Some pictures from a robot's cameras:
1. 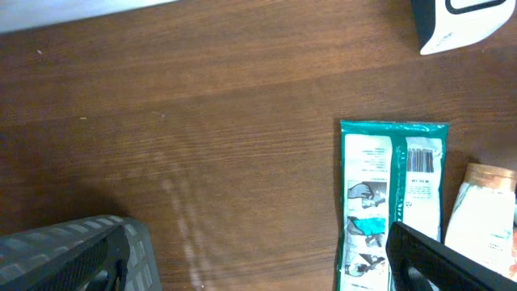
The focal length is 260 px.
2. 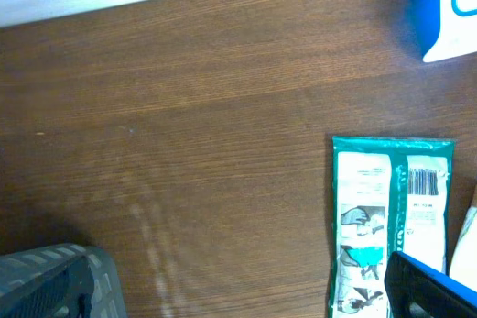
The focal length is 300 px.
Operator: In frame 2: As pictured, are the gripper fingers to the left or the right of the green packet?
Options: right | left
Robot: left
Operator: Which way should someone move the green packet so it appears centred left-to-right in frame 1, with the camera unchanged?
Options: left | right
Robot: left
